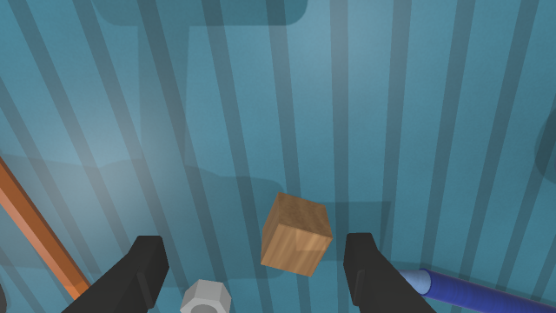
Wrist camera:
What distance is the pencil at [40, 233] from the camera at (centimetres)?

12.2 cm from the camera.

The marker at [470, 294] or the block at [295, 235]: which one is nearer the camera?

The block is nearer the lens.

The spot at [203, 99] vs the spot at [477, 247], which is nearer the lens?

The nearer one is the spot at [203, 99].

